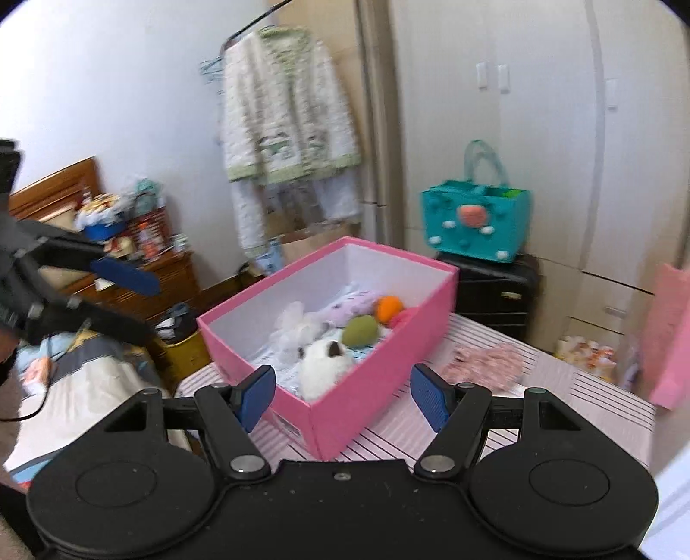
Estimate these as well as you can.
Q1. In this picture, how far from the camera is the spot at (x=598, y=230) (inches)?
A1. About 29.7 inches.

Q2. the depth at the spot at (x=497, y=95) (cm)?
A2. I'd say 76.8 centimetres.

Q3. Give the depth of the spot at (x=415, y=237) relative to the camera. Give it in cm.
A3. 124.9 centimetres from the camera.

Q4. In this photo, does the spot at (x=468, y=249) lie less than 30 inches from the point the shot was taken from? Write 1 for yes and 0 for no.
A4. 0

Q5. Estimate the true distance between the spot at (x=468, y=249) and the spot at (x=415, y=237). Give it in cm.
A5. Looks like 35.2 centimetres.

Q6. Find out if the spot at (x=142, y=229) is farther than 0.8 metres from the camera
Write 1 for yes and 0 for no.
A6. 1

